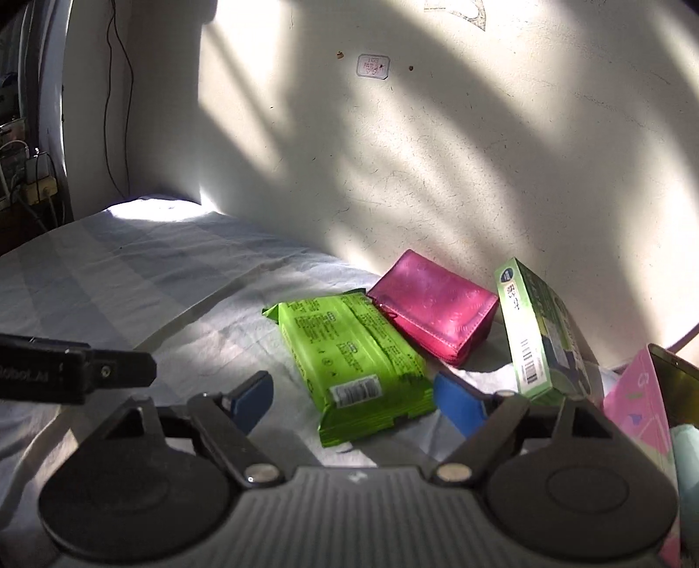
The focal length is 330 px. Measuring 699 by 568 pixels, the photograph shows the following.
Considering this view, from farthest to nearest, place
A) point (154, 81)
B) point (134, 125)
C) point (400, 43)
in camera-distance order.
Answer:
1. point (134, 125)
2. point (154, 81)
3. point (400, 43)

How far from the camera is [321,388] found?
0.577 ft

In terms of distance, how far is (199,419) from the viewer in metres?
0.074

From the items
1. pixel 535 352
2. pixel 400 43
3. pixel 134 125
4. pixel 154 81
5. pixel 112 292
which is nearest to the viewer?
pixel 535 352

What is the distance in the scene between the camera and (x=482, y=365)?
0.810 feet

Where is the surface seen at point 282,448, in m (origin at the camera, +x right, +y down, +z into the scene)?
(-0.042, 0.082, 0.164)

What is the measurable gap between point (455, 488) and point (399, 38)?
0.325 m

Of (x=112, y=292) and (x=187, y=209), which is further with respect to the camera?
(x=187, y=209)

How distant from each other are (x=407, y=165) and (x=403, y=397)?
0.695ft

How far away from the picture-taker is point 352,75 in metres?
0.263

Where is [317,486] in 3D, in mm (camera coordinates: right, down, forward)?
(-7, 34, 52)

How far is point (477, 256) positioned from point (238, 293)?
0.737 ft

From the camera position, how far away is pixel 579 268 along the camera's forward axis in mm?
246

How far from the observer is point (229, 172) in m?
0.400

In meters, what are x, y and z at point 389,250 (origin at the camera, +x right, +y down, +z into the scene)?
(0.033, -0.054, 0.340)

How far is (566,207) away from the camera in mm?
230

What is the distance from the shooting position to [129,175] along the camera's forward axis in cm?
51.8

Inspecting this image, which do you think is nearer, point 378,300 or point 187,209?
point 378,300

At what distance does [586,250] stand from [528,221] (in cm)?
6.1

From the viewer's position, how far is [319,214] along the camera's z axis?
363mm

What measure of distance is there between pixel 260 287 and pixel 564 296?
0.946ft

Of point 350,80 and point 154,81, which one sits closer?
point 350,80

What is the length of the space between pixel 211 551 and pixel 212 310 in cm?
24.2
